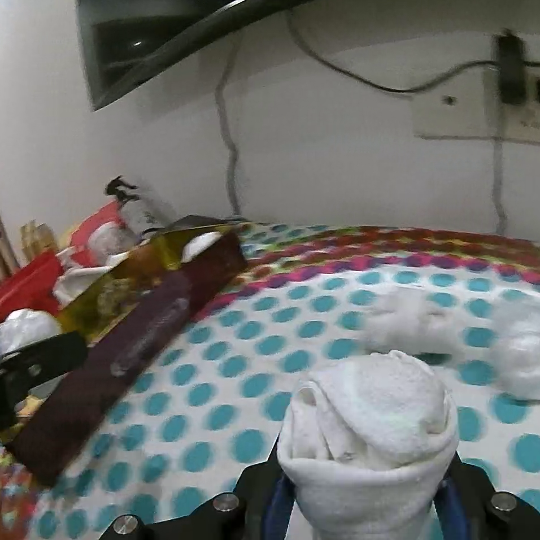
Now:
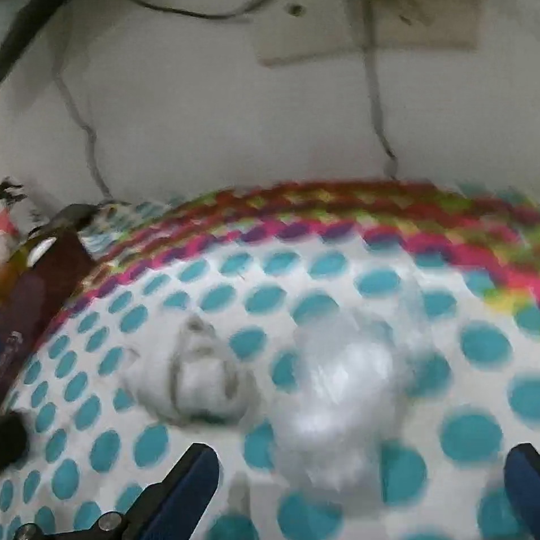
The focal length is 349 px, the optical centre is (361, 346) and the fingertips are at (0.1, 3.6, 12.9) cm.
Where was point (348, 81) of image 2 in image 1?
[481, 160]
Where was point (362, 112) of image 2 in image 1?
[487, 184]
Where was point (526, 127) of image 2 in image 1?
out of view
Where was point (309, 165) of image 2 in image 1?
[438, 217]
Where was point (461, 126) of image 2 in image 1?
out of view
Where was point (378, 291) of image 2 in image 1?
[517, 300]
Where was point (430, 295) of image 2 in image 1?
out of view
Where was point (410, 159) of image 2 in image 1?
[515, 223]
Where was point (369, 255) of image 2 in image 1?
[504, 281]
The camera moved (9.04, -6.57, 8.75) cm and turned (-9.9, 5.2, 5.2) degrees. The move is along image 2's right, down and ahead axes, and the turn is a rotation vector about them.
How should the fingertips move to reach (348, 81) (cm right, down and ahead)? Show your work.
Same point in image 1: (481, 160)
Lens distortion: too large to triangulate
Estimated depth ~ 20.9 cm
Right of the camera ~ -0.9 cm
Down from the camera ~ -20.3 cm
Offset = (right, down, depth) - fingertips = (-0.9, -20.3, 20.9) - (0.1, 3.6, 12.9) = (-1.0, -23.9, 8.0) cm
Would closing now pinch that exact spot? no
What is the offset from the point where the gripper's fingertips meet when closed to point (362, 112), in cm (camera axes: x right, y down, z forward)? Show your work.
Same point in image 1: (487, 184)
Lens distortion: too large to triangulate
Estimated depth ~ 22.9 cm
Right of the camera ~ 0.1 cm
Down from the camera ~ -18.5 cm
Offset = (right, down, depth) - fingertips = (0.1, -18.5, 22.9) - (0.1, 3.6, 12.9) = (0.0, -22.1, 10.0) cm
Would closing now pinch that exact spot? no
